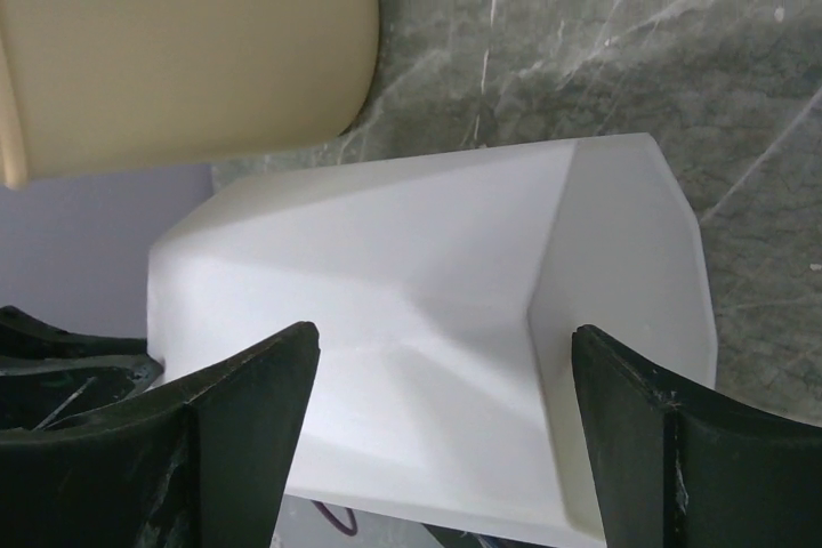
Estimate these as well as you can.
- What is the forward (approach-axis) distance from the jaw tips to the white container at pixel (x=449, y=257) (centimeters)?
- approx. 2.7 centimeters
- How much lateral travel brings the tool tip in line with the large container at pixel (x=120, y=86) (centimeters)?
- left: 18.6 centimeters
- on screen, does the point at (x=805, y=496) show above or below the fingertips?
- below
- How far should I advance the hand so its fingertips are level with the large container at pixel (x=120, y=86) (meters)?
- approx. 0.173 meters
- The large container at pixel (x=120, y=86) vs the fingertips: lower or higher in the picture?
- higher
